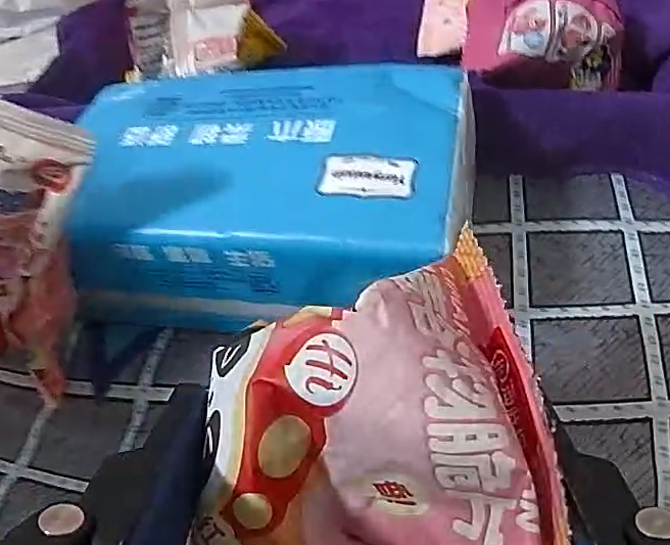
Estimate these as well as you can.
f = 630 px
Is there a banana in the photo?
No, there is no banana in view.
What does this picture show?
A gripper holds a pink snack packet above a grey checked cloth, with a blue package and other colourful packets around it and purple fabric behind.
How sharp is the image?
Rather soft and slightly blurry
Between point (626, 227) and the red-and-white packet at (9, 259), which is further from where the shot was taken?
point (626, 227)
Please give distance of point (626, 227) from the red-and-white packet at (9, 259). I need it in inches.
8.6
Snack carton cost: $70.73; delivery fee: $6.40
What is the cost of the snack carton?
$70.73
